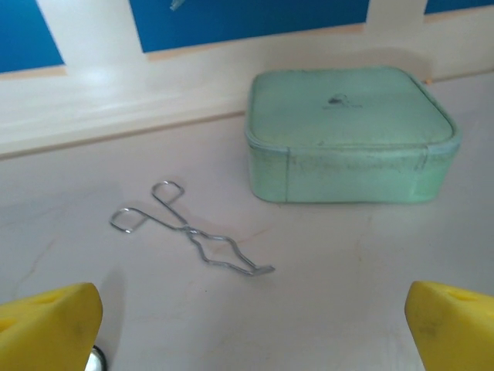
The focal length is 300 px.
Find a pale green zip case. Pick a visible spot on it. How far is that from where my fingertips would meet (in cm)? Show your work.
Where the fingertips would meet: pixel (252, 298), depth: about 9.4 cm
Pale green zip case: pixel (356, 134), depth: about 35.4 cm
Forward = object depth - fingertip depth = 35.4 - 9.4 = 26.0 cm
Right of the fingertips: about 12.5 cm
Down from the fingertips: about -9.3 cm
Distance = sqrt(forward^2 + right^2 + down^2) = sqrt(26.0^2 + 12.5^2 + (-9.3)^2) = 30.3 cm
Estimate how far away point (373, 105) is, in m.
0.40
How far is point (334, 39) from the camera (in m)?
0.58
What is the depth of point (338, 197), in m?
0.38
